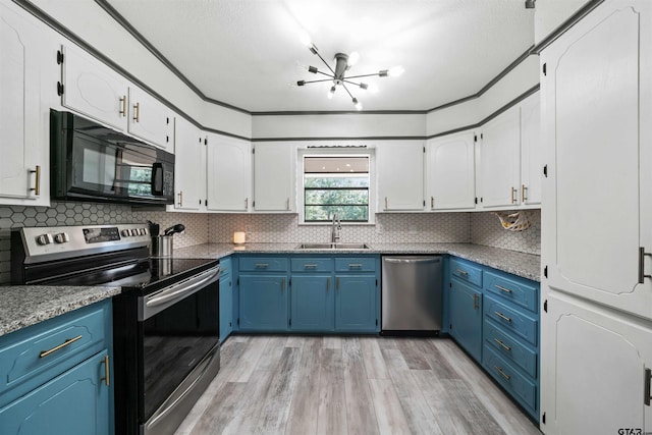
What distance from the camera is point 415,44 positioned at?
204cm

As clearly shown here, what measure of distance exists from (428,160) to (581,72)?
195 cm

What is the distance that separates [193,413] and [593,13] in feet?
9.76

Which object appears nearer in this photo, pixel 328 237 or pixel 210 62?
pixel 210 62

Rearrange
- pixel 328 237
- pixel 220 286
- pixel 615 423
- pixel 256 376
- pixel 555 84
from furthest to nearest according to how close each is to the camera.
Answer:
pixel 328 237 > pixel 220 286 > pixel 256 376 > pixel 555 84 > pixel 615 423

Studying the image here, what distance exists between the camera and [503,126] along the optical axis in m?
2.37

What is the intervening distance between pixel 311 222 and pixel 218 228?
3.91 feet

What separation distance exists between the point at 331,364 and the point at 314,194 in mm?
2052

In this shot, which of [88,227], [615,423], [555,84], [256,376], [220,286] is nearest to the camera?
[615,423]

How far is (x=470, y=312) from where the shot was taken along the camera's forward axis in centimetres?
237

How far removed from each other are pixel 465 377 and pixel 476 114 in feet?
8.06

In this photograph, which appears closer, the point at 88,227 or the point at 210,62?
the point at 88,227

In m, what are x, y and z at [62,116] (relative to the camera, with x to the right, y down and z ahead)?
(-1.28, -0.49, 1.32)

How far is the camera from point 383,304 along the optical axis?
9.32 ft

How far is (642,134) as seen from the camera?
3.22ft

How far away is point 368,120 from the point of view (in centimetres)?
330

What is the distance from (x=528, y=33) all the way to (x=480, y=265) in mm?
1725

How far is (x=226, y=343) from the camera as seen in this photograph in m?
2.70

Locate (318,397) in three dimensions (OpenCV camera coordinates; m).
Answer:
(-0.05, 1.25, 1.88)

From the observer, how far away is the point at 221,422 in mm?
1660

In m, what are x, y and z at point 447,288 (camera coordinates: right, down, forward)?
(1.25, 0.73, 2.80)

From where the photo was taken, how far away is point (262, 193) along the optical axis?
325 centimetres

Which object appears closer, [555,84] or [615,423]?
[615,423]
